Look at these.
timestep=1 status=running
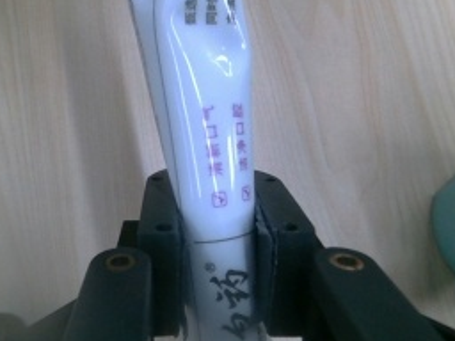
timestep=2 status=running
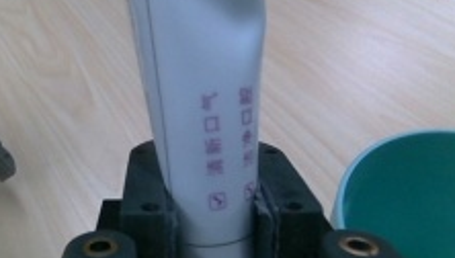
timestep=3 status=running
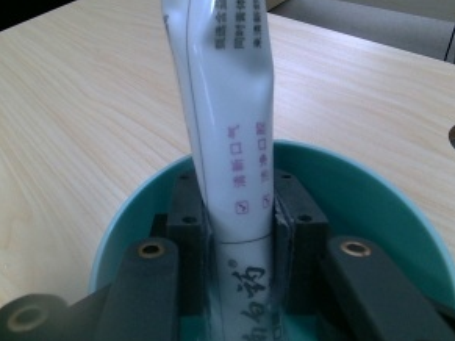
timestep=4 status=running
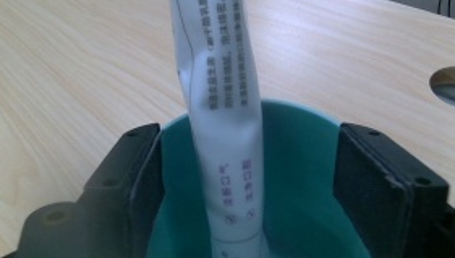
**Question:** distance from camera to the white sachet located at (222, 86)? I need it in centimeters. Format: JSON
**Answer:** {"value_cm": 9.4}

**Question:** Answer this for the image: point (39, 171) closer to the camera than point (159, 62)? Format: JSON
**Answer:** {"value": true}

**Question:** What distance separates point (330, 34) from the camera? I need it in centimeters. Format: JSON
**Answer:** {"value_cm": 32.3}

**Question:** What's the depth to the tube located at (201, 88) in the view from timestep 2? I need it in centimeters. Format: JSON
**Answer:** {"value_cm": 7.3}

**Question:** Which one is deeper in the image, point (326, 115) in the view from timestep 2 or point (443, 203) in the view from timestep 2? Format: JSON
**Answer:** {"value": "point (326, 115) in the view from timestep 2"}

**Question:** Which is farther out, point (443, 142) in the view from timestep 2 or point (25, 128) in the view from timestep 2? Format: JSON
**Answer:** {"value": "point (25, 128) in the view from timestep 2"}

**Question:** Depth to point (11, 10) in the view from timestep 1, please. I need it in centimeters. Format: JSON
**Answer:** {"value_cm": 18.6}

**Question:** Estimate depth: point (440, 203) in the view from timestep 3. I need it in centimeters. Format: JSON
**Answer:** {"value_cm": 21.2}

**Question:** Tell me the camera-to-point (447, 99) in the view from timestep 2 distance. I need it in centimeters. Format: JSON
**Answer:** {"value_cm": 34.0}

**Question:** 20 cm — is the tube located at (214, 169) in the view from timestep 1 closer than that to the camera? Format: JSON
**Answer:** {"value": true}

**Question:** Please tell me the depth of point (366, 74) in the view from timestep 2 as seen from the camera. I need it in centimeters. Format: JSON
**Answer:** {"value_cm": 35.9}

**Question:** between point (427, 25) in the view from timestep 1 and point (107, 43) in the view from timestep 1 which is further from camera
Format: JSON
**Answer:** {"value": "point (427, 25) in the view from timestep 1"}

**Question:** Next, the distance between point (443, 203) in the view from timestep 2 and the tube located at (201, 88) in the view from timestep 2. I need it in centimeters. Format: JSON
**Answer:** {"value_cm": 15.4}

